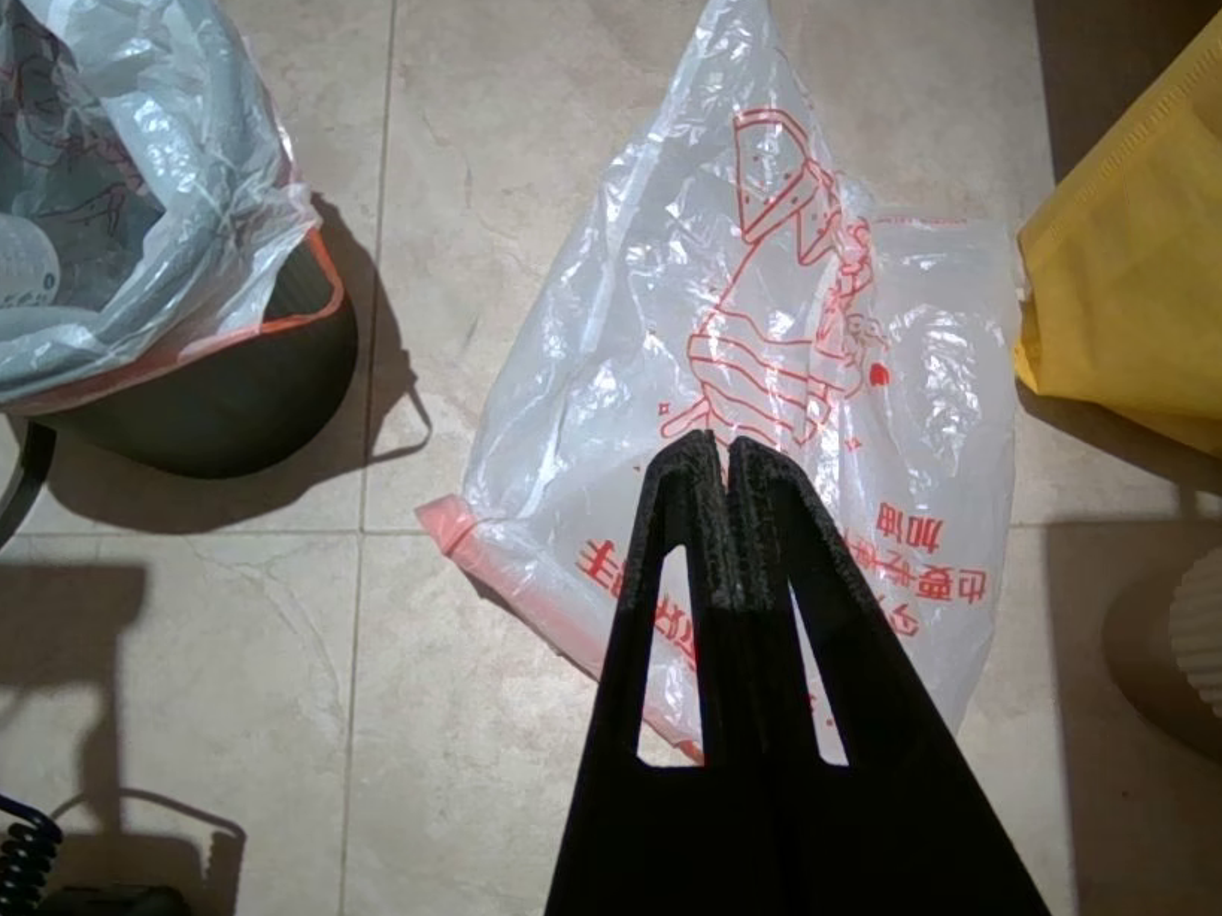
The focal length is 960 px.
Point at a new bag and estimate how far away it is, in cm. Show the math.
Position in the image: (764, 400)
Edge pixels: (556, 256), (1010, 504)
Apparent size = √((1010 - 556)² + (504 - 256)²) = 517 px
Physical size ≈ 32.9 cm
Distance from the camera = focal length × physical size / apparent size = 960 × 32.9 / 517 = 61.1 cm
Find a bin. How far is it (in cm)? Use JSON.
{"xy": [212, 400], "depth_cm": 55.4}
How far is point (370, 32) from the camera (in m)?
0.748
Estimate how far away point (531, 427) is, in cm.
61.4
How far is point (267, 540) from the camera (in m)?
0.680
